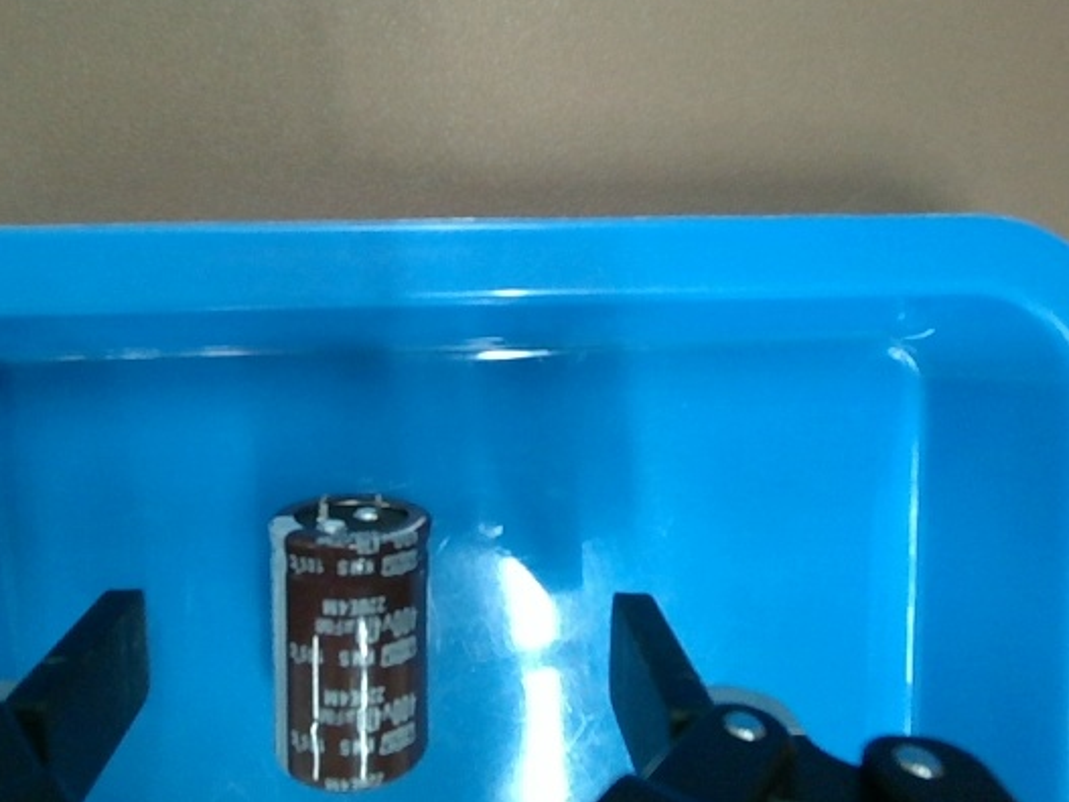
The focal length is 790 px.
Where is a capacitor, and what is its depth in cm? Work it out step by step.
Location: (347, 553)
Opposite edges: (274, 643), (424, 643)
Size in pixels = 424 − 274 = 150 px
Actual size ≈ 2.9 cm
Depth = focal length × actual size ÷ size in pixels = 790 × 2.9 ÷ 150 = 15.3 cm
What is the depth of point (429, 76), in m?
0.16
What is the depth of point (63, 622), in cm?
16.0
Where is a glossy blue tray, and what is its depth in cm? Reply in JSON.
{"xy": [784, 427], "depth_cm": 17.0}
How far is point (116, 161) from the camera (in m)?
0.16
